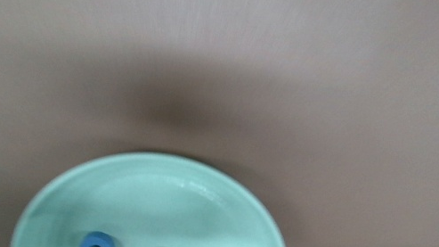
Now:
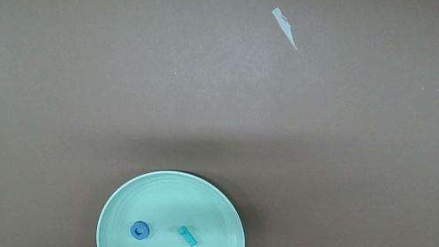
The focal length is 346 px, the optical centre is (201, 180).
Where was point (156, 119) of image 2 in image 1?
[154, 45]
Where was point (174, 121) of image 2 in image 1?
[190, 55]
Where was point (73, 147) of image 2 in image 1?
out of view
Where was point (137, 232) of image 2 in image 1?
out of view
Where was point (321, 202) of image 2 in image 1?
[412, 237]
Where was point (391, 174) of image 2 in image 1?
out of view
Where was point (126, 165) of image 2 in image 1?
[83, 128]
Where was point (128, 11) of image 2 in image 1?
out of view
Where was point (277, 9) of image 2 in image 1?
out of view
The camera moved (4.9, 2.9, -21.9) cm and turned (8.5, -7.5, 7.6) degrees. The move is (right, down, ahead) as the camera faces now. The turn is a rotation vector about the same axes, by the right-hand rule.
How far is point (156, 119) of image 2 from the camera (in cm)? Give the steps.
In image 1: (154, 45)
Lens distortion: small
Corrected for the turn = (154, 45) rotated by (-8.5, 7.5, -7.6) degrees = (187, 106)
Disparity in x = 187 - 156 = 31 px
Pixels from centre = 187 - 201 = -14 px
Depth = (focal length * move right - pixels from centre * move ahead) / disparity = (346 * 4.9 - (-14) * (-21.9)) / 31 = (1695.4 - 306.6) / 31 = 1388.8 / 31 = 44.8 cm
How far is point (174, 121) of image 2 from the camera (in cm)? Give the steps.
In image 1: (190, 55)
Lens distortion: small
Corrected for the turn = (190, 55) rotated by (-8.5, 7.5, -7.6) degrees = (222, 110)
Disparity in x = 222 - 174 = 48 px
Pixels from centre = 222 - 201 = 21 px
Depth = (focal length * move right - pixels from centre * move ahead) / disparity = (346 * 4.9 - 21 * (-21.9)) / 48 = (1695.4 - (-459.9)) / 48 = 2155.3 / 48 = 44.9 cm
